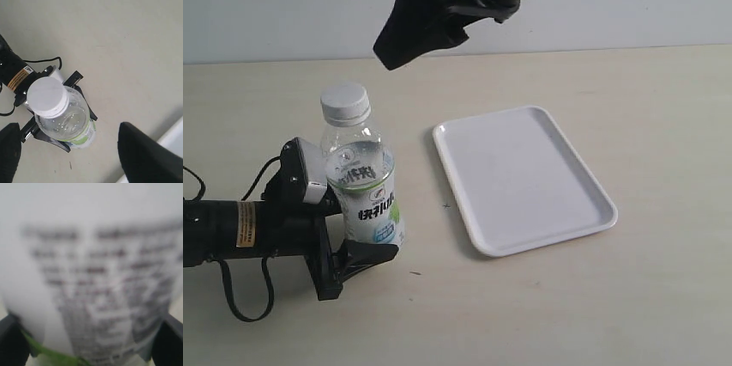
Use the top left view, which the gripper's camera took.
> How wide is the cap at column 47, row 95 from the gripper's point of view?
~0.042 m
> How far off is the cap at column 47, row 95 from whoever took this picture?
~0.182 m
